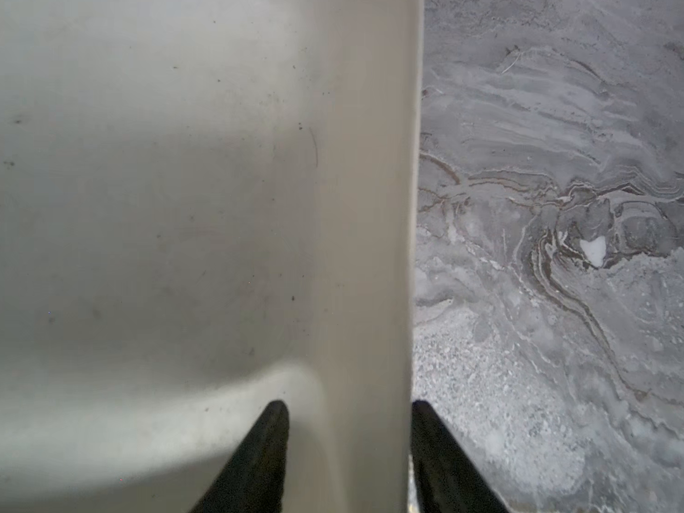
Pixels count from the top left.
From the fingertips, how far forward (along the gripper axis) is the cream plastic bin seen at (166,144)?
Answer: The cream plastic bin seen at (166,144): 7.1 centimetres.
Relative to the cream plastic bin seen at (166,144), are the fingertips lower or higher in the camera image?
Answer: In the camera image, the fingertips appear lower than the cream plastic bin seen at (166,144).
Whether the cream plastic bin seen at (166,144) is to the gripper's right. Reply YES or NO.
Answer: NO
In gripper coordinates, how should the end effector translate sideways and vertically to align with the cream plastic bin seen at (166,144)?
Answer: Move the gripper 7.4 centimetres to the left and 6.6 centimetres up.
